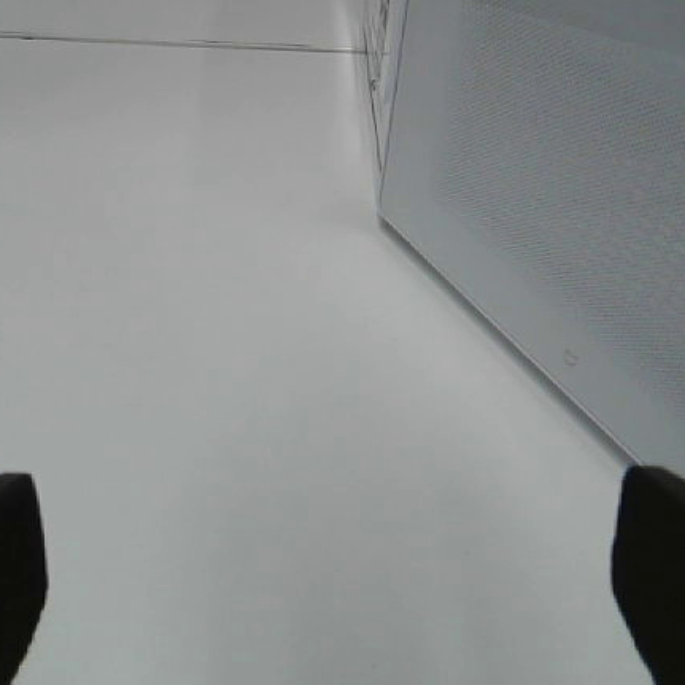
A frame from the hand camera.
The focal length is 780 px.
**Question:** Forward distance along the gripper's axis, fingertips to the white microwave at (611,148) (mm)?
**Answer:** Roughly 257mm.

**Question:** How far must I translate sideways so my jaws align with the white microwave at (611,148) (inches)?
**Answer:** Right by 5.1in.

